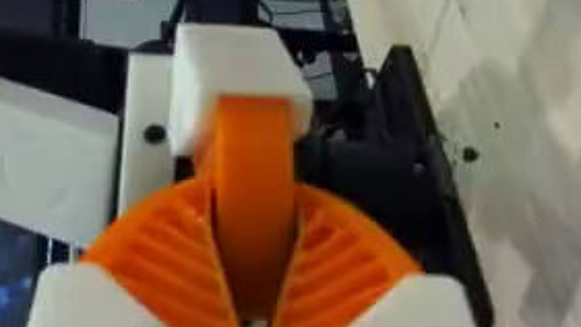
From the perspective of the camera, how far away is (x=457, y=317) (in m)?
0.149

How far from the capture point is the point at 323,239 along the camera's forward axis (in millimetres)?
173

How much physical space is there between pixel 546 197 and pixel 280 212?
21.8 centimetres

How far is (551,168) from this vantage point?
35.6 cm

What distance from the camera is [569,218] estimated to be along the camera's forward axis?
341mm

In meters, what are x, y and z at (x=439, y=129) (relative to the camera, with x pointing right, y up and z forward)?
(0.088, 0.021, 0.460)

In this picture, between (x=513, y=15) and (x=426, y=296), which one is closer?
(x=426, y=296)

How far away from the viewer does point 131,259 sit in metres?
0.164

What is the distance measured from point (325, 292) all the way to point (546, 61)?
0.239 meters

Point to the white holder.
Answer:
[228, 71]

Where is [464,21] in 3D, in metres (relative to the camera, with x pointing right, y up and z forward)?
(0.098, 0.081, 0.436)

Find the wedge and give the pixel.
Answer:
(253, 185)

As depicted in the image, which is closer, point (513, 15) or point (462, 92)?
point (513, 15)

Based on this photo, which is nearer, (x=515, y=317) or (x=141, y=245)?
(x=141, y=245)

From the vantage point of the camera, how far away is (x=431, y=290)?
0.160 m

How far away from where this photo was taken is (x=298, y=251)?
17.1 centimetres

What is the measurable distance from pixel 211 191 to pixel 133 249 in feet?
0.080

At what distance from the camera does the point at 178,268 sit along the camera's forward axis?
16.4 cm

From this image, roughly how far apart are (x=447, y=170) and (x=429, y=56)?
7.8cm
